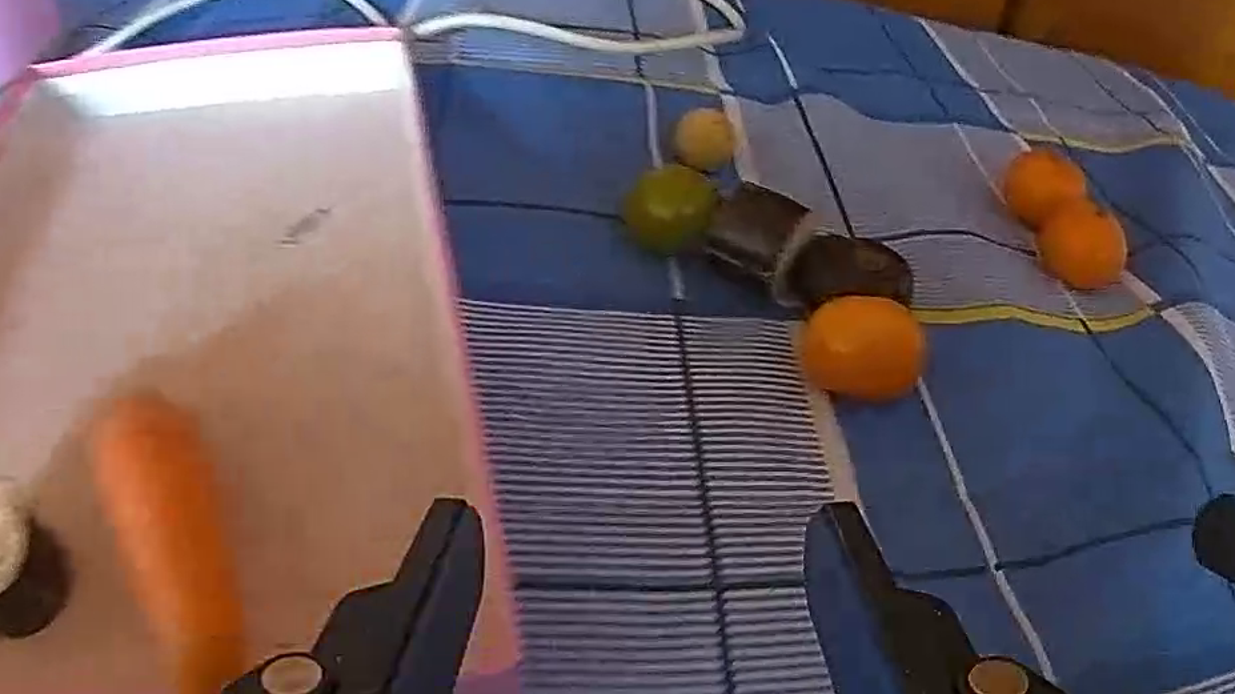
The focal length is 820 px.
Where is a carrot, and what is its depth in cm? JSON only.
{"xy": [168, 534], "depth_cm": 15.1}
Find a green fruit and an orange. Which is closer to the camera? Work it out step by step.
Green fruit: pixel (666, 209), depth ≈ 28.5 cm
Orange: pixel (861, 347), depth ≈ 24.0 cm
Depths: 24.0 < 28.5
Closer to the camera: orange
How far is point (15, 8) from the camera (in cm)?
30.6
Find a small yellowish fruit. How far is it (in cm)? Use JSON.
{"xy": [705, 136], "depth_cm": 34.0}
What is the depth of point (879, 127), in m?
0.396
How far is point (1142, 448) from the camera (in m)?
0.241
